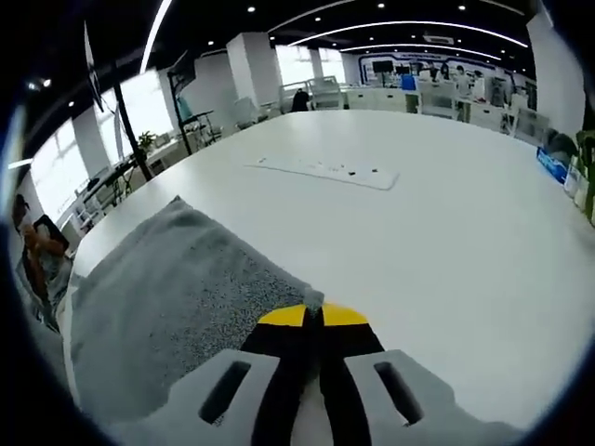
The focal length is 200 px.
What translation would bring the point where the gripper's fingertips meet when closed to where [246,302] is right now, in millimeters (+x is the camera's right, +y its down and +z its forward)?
(-56, 8, 4)

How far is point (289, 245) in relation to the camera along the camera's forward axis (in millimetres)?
193

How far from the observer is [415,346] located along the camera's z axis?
96 mm

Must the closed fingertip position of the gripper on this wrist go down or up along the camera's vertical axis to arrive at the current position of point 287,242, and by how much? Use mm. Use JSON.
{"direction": "up", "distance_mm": 29}

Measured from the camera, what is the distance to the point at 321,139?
45.6cm

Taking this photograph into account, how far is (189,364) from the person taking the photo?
0.300ft

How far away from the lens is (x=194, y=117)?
143.7 cm

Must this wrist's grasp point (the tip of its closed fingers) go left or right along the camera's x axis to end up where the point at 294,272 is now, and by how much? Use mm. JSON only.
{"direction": "left", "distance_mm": 23}

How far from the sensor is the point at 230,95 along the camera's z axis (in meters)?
3.954

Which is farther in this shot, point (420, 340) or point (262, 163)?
point (262, 163)

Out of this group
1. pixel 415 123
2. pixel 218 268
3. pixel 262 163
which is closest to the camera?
pixel 218 268

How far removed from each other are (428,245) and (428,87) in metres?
2.460

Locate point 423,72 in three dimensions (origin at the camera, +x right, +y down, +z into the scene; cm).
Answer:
(176.5, -220.2, 199.1)

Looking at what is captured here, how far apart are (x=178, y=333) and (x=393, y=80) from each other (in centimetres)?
611.2

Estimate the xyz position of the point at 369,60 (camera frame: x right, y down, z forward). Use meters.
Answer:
(2.187, -5.529, 5.058)

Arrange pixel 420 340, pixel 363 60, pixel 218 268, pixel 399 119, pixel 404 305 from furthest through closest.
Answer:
pixel 363 60, pixel 399 119, pixel 218 268, pixel 404 305, pixel 420 340

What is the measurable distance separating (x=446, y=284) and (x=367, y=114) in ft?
2.340

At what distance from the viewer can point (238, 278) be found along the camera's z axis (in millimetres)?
150

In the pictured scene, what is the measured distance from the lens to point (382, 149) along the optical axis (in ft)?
1.164

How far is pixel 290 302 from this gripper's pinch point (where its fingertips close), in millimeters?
24

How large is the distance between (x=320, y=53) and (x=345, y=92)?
14.814 feet

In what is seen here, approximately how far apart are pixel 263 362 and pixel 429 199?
240 mm

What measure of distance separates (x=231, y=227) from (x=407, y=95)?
2492 mm

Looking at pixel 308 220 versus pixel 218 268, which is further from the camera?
pixel 308 220

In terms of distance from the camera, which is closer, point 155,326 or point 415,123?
point 155,326

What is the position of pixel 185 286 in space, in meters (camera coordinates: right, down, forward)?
(-0.112, 0.064, 0.147)

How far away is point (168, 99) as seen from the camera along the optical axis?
2.998m
